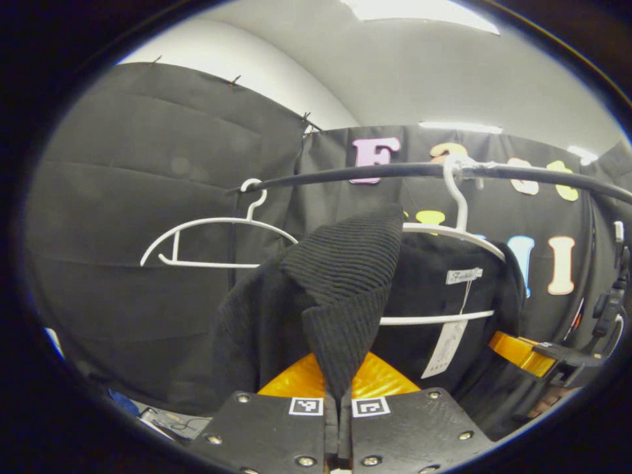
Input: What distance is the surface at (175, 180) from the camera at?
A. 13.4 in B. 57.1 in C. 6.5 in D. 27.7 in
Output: D
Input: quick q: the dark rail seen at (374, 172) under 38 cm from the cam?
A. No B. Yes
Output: B
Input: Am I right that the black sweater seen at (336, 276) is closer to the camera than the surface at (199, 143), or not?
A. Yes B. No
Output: A
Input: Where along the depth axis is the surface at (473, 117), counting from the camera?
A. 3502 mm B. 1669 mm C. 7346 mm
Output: B
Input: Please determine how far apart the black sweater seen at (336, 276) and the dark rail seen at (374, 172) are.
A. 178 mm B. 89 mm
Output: A
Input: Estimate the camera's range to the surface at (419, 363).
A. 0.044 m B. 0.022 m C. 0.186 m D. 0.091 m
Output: C
